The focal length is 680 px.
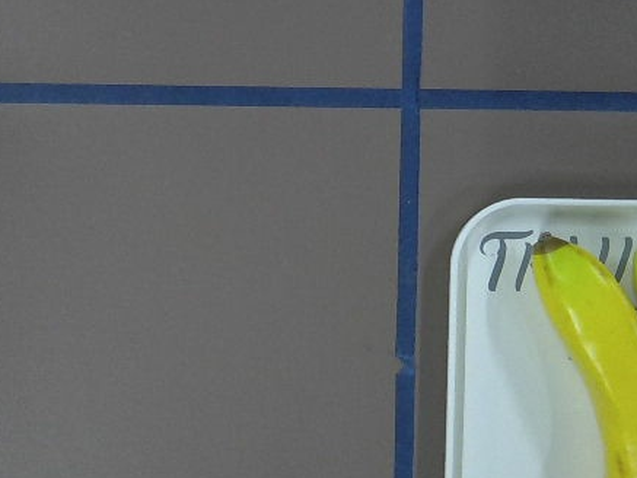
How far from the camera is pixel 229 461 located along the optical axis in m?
0.358

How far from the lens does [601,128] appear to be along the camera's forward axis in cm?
35.0

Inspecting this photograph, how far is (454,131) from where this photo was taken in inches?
13.64

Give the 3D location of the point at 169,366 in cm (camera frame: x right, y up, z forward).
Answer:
(-7.7, -6.6, 35.1)

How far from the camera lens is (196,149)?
0.341m

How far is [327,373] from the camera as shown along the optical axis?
356 mm

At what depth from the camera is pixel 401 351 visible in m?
0.357

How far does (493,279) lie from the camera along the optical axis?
1.159ft

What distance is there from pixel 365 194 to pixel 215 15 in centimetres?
11.8

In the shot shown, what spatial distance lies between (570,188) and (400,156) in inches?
3.53

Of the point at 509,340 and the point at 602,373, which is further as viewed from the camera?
the point at 509,340

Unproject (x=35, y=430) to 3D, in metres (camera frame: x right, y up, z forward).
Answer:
(-0.147, -0.099, 0.351)

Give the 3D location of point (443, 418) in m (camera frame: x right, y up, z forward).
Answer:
(0.065, -0.094, 0.361)

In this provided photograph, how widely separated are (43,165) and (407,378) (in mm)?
216

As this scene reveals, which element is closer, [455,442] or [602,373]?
[602,373]

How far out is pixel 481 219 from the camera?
13.40 inches

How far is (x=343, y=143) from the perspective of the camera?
13.55 inches

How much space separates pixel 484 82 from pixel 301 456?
215 millimetres

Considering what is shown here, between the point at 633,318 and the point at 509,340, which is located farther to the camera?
the point at 509,340

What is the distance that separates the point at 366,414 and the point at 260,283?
88 mm

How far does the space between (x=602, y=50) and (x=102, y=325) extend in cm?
29.2
